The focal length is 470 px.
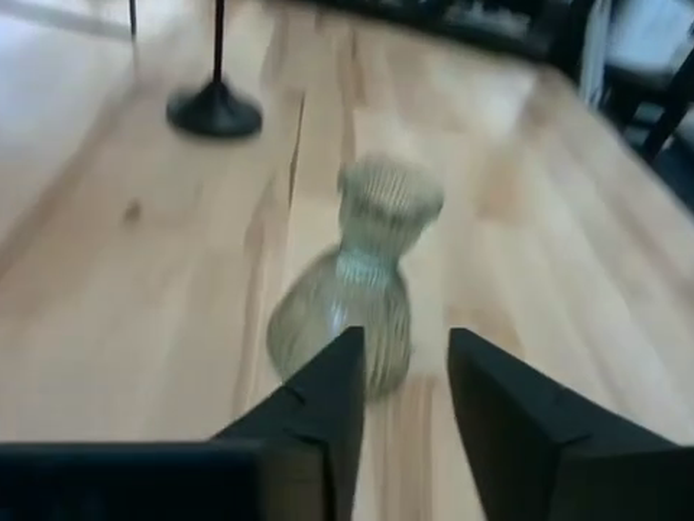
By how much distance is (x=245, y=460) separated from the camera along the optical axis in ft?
0.12

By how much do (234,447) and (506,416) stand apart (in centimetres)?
5.0

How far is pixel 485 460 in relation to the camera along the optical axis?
0.08 meters

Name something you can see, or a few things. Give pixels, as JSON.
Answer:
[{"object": "holder", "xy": [352, 282]}]

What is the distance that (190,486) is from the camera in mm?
36

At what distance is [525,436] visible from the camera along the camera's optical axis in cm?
6.5

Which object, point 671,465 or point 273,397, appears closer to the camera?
point 671,465

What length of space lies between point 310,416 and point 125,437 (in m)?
0.16

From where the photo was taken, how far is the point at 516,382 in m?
0.07

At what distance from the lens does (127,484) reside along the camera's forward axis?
0.04m

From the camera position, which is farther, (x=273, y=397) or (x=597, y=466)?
(x=273, y=397)

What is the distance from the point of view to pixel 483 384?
0.08 metres

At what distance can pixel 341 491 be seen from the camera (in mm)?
73

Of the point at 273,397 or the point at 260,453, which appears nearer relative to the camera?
the point at 260,453

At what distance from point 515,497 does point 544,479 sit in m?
0.01

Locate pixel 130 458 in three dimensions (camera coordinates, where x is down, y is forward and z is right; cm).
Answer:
(1.5, 3.6, -1.6)

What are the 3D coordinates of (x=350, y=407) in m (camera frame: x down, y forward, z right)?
(0.024, 0.076, 0.001)
